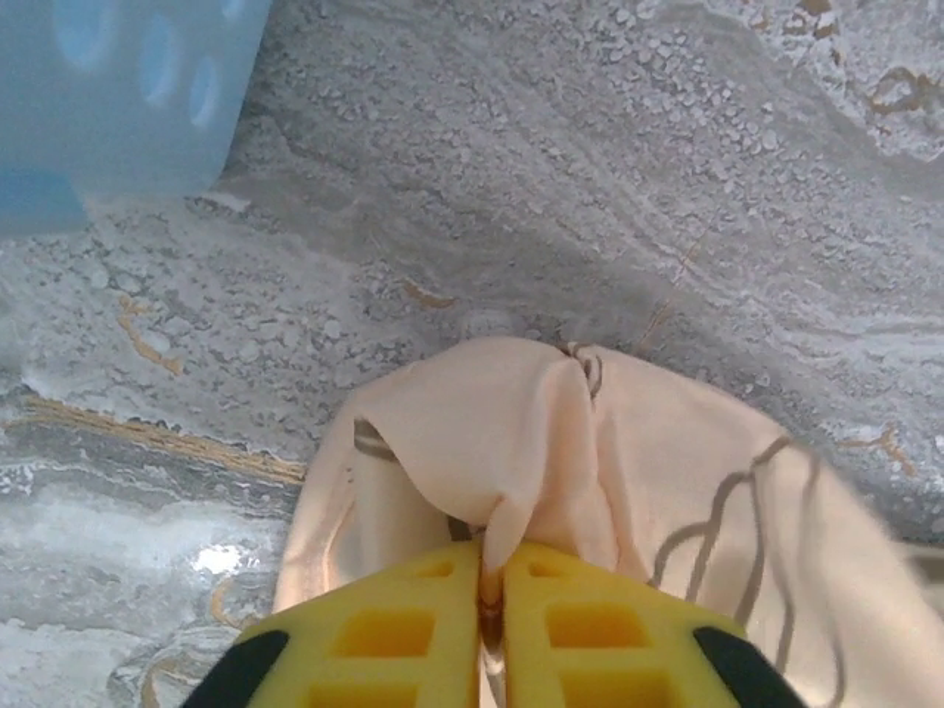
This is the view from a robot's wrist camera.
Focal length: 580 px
Required end-effector translation to the cloth near [584, 450] in centimetres? Return JSON. Use signs: + is right and up and forward. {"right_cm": 1.6, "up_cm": 1.5, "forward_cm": 1.3}
my fingertips and the blue basket near [123, 92], less than 4 cm apart? Return JSON. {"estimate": false}
